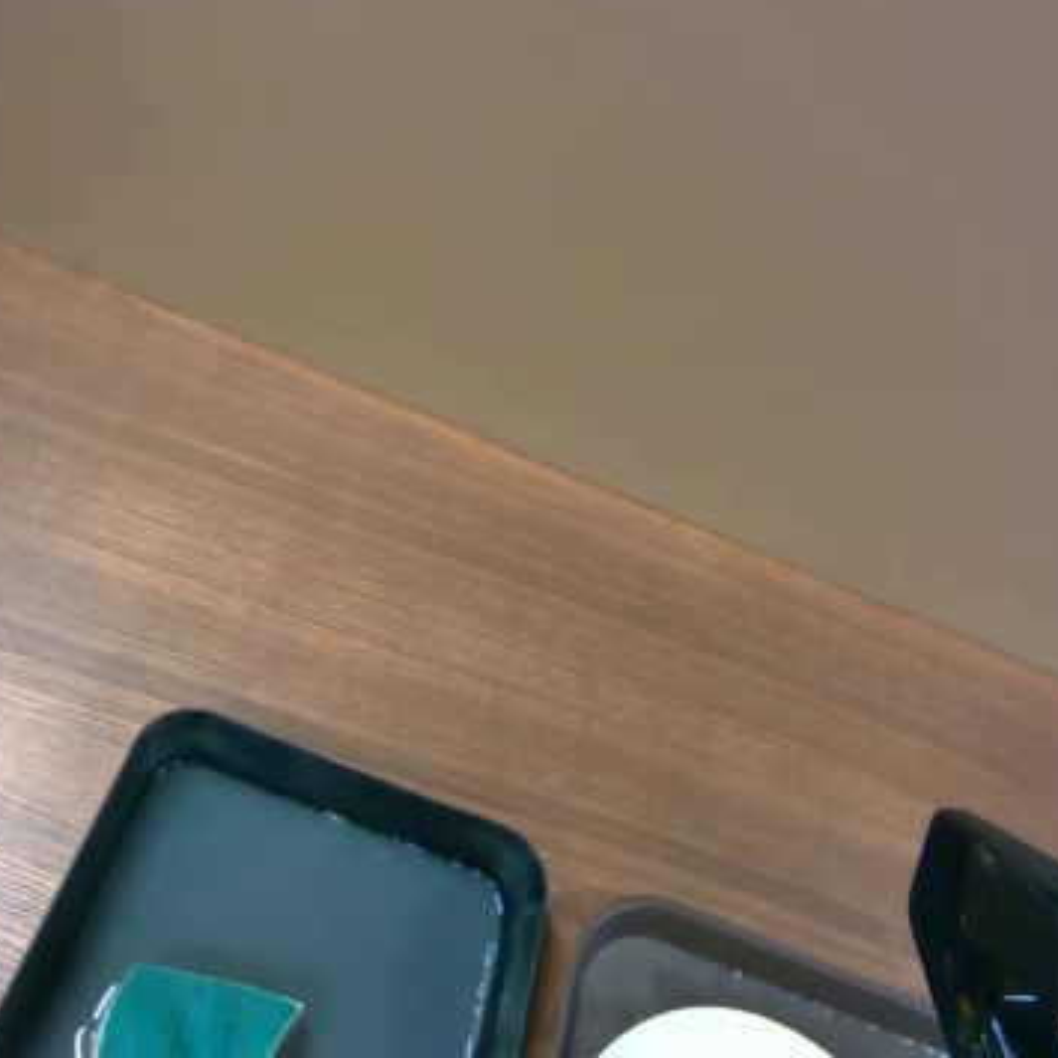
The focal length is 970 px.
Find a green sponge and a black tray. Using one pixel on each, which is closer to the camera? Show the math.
Green sponge: at (183, 1014), depth ~ 35.3 cm
Black tray: at (236, 880), depth ~ 41.6 cm
Compare the depths: 35.3 < 41.6
Closer: green sponge
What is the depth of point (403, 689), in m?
0.501
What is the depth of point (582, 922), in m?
0.446
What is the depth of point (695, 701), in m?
0.546
